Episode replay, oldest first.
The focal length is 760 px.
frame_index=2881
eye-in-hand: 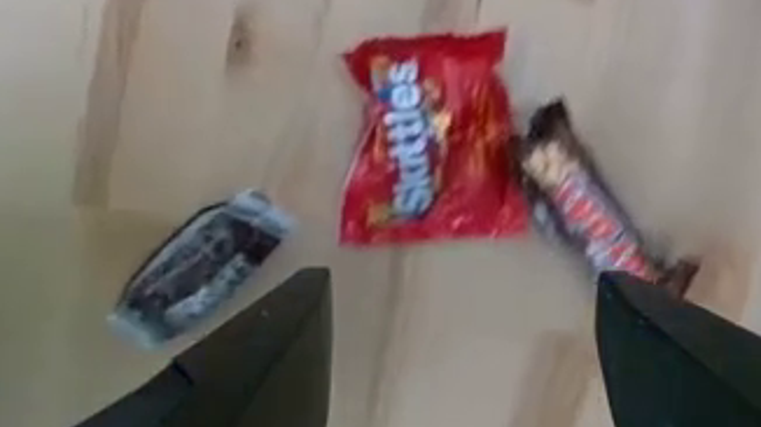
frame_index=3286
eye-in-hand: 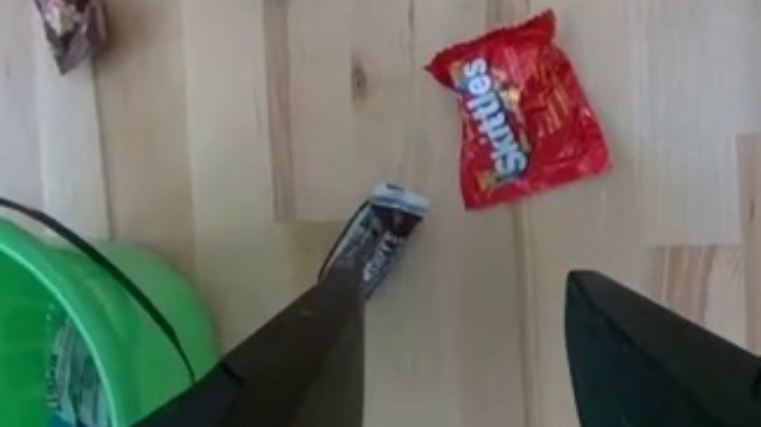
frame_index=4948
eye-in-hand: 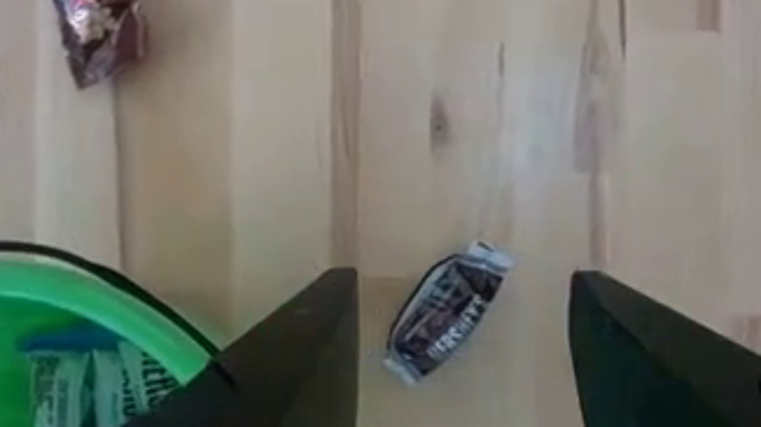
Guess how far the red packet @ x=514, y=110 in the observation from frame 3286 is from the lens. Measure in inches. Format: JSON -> {"answer_in": 13.3}
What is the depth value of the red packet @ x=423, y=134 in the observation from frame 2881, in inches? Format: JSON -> {"answer_in": 10.4}
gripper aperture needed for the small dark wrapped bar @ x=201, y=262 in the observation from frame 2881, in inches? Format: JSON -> {"answer_in": 1.2}
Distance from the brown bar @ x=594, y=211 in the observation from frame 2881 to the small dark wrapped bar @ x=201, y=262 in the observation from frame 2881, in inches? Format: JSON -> {"answer_in": 5.4}
